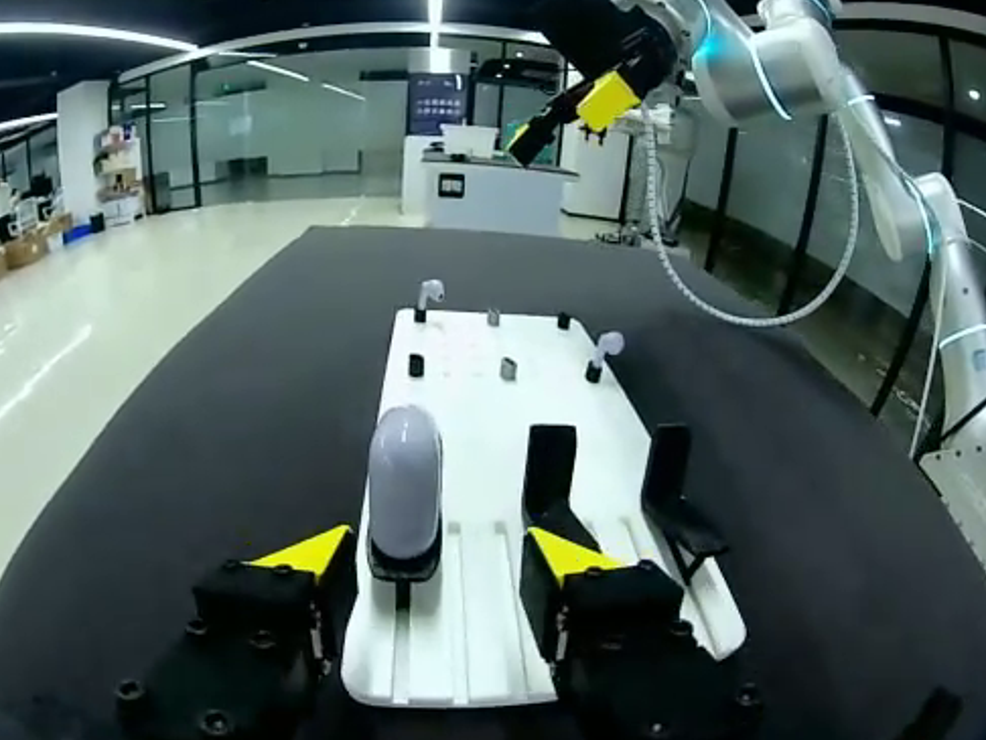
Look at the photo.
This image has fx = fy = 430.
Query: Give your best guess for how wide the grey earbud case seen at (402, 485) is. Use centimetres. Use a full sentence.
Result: The estimated width of the grey earbud case seen at (402, 485) is 2.2 centimetres.
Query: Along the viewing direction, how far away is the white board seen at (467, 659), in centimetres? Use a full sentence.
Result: The camera is separated from the white board seen at (467, 659) by 12.0 centimetres.
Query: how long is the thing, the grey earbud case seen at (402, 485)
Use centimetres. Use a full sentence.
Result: The estimated length of the grey earbud case seen at (402, 485) is 5.0 centimetres.
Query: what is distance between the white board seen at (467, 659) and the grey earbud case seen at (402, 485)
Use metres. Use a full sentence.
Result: The distance separating the white board seen at (467, 659) and the grey earbud case seen at (402, 485) is roughly 0.065 metres.
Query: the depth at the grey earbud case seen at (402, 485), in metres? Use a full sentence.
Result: The camera sees the grey earbud case seen at (402, 485) at a depth of 0.128 metres.
